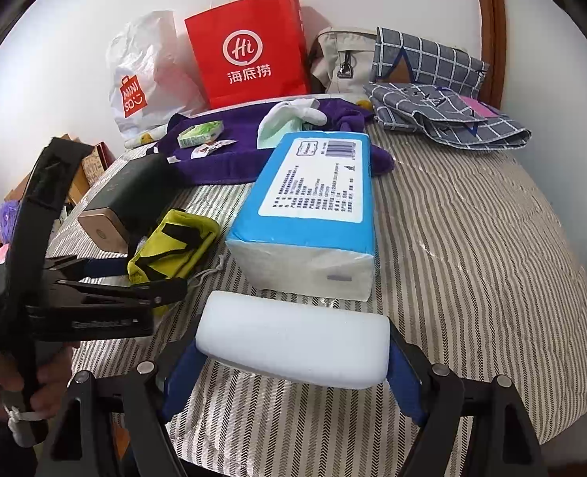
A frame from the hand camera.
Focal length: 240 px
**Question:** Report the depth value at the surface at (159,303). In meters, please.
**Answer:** 0.139 m

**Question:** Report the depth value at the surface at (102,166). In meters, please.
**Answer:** 0.699 m

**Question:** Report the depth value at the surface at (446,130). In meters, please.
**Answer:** 0.288 m

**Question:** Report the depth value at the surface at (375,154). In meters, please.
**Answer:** 0.256 m

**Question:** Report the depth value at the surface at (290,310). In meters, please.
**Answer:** 0.093 m

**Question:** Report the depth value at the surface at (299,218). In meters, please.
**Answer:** 0.144 m

